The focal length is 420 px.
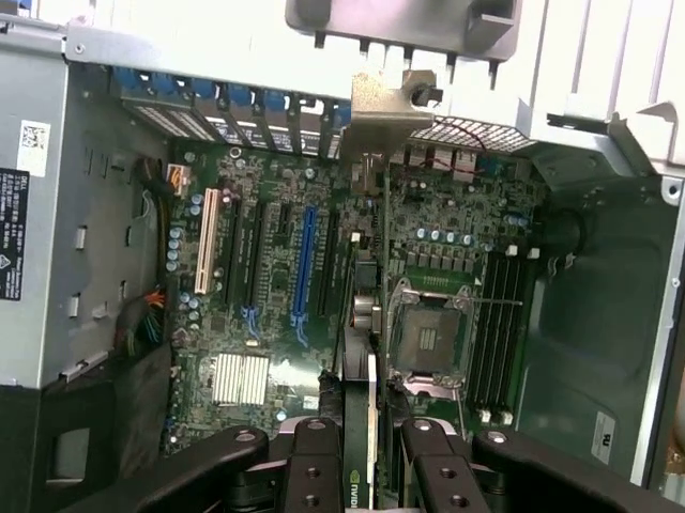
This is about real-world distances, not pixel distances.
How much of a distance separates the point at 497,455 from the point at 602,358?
0.754 ft

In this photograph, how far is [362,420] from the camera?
0.424ft

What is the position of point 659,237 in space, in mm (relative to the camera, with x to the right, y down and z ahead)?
(182, -14, 238)

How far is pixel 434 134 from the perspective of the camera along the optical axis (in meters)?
0.300

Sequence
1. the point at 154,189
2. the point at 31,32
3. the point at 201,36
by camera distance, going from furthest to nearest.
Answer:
the point at 201,36
the point at 154,189
the point at 31,32

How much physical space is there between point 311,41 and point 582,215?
0.886 ft

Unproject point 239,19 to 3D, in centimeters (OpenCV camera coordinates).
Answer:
(-9.0, -21.3, 36.7)

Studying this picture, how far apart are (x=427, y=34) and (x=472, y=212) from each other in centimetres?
16.3

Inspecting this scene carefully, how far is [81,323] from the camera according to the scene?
24.4 centimetres

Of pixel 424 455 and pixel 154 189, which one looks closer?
pixel 424 455

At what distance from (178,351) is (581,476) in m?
0.334

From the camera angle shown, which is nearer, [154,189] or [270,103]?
[270,103]

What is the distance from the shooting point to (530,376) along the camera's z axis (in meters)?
0.369

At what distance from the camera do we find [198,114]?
10.21 inches

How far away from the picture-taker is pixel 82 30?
19.7 cm

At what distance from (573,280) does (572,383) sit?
7.8cm

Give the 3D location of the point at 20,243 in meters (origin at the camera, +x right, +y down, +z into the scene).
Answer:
(-0.157, -0.009, 0.204)

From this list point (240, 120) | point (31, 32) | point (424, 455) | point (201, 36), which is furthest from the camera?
point (201, 36)

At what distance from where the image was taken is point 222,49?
0.668 ft

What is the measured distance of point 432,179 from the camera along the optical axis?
1.193ft

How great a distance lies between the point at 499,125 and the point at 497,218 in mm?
169

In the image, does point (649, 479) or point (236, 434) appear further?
point (649, 479)

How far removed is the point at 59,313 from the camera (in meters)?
0.219
